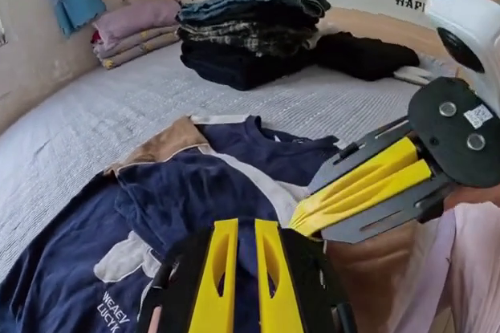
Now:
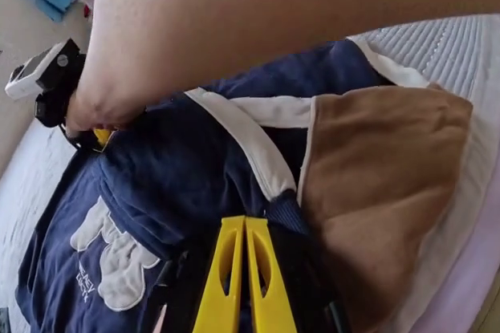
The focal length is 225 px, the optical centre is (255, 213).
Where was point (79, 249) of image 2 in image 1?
[106, 279]
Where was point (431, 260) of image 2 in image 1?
[400, 289]
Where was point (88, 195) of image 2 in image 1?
[110, 228]
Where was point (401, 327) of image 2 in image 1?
[390, 328]
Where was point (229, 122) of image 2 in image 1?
[274, 197]
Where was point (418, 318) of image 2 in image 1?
[398, 323]
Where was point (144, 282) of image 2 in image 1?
hidden
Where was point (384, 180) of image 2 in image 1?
[374, 244]
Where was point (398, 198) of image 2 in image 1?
[382, 254]
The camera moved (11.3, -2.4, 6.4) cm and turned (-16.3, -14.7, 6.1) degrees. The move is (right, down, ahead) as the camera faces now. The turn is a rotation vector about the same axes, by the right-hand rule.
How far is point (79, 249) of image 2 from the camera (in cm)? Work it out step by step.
In image 1: (106, 279)
Lens distortion: too large to triangulate
Depth ~ 23.8 cm
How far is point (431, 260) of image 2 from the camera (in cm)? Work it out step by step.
In image 1: (400, 289)
Lens distortion: too large to triangulate
Depth ~ 12.5 cm
